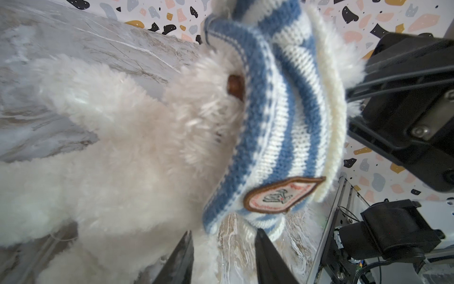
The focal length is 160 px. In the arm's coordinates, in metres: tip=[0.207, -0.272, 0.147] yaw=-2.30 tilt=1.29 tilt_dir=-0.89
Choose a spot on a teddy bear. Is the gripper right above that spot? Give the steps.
Teddy bear: pixel (282, 123)
Spot straight below the gripper: (162, 279)
Offset right in the image ≈ -0.007 m, ignoring height (the point only appears right of the landing spot because of the viewpoint)
Offset up in the image ≈ 0.024 m
Image right, in the arm's axes = (cos(yaw), sin(yaw)) = (cos(-2.30), sin(-2.30)) = (-0.666, -0.746)
Image up, in the arm's axes = (-sin(yaw), cos(yaw)) = (0.746, -0.666)
Move = offset right × image right + offset up × image up = -0.007 × (-0.666, -0.746) + 0.024 × (0.746, -0.666) = (0.023, -0.011) m
Target = tip + move = (0.207, -0.272) + (0.023, -0.011) = (0.230, -0.283) m
Distance to move = √(0.023² + (-0.011)²) = 0.025 m
Lined up (within 0.02 m)? 0.025 ≥ 0.02, so no
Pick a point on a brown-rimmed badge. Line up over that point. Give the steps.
Brown-rimmed badge: pixel (297, 185)
Spot straight below the gripper: (162, 279)
Offset right in the image ≈ 0.015 m
Offset up in the image ≈ 0.012 m
Image right, in the arm's axes = (cos(yaw), sin(yaw)) = (cos(-2.30), sin(-2.30)) = (-0.666, -0.746)
Image up, in the arm's axes = (-sin(yaw), cos(yaw)) = (0.746, -0.666)
Move = offset right × image right + offset up × image up = 0.015 × (-0.666, -0.746) + 0.012 × (0.746, -0.666) = (-0.001, -0.019) m
Target = tip + move = (0.207, -0.272) + (-0.001, -0.019) = (0.206, -0.291) m
Distance to move = √((-0.001)² + (-0.019)²) = 0.019 m
Lined up before the move (within 0.02 m)? 0.019 < 0.02, so yes
